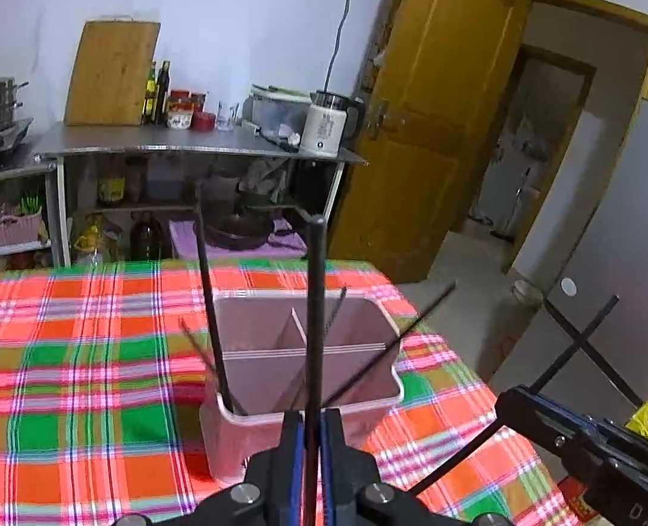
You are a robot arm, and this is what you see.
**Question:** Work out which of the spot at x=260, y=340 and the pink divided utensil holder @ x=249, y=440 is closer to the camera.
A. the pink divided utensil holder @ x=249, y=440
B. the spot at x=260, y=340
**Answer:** A

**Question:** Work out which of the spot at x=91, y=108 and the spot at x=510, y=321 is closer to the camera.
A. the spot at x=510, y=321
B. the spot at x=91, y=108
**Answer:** B

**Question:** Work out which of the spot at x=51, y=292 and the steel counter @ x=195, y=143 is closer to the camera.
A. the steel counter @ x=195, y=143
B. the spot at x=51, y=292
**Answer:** B

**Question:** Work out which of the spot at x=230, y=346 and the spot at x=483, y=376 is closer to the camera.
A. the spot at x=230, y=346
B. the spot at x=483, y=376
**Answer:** A

